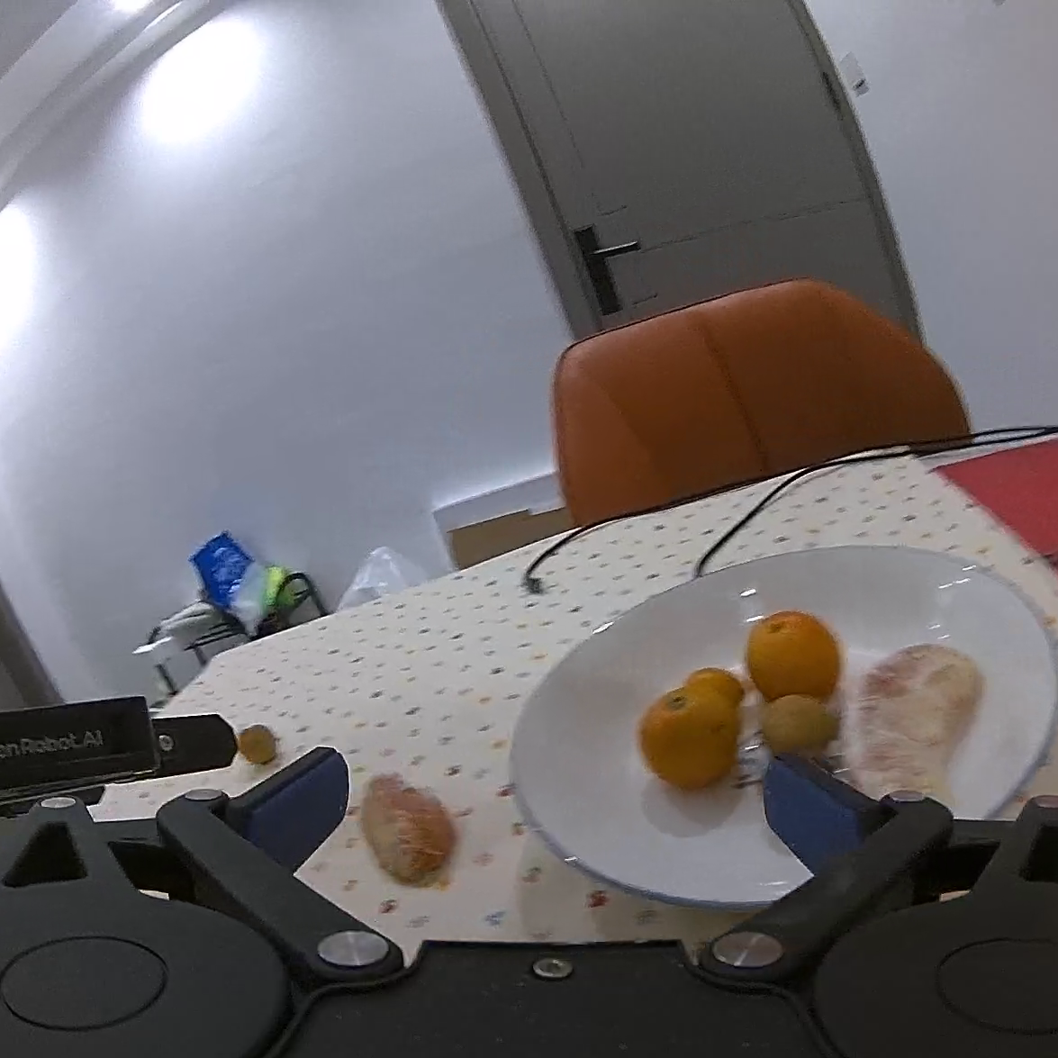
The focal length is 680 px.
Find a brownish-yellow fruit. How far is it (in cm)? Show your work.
Position in the image: (720, 681)
Edges: (691, 673), (744, 693)
Span in pixels = √((744 − 691)² + (693 − 673)²) = 57 px
Actual span ≈ 2.3 cm
Depth = focal length × actual span ÷ span in pixels = 680 × 2.3 ÷ 57 = 27.4 cm
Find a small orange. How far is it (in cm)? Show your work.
Position in the image: (691, 729)
Edges: (689, 688), (689, 788)
Span in pixels = 788 − 688 = 100 px
Actual span ≈ 3.7 cm
Depth = focal length × actual span ÷ span in pixels = 680 × 3.7 ÷ 100 = 25.2 cm
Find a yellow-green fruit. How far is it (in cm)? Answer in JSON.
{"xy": [795, 721], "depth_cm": 22.7}
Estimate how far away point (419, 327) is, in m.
1.671
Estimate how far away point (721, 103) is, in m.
1.318
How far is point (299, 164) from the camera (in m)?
1.503
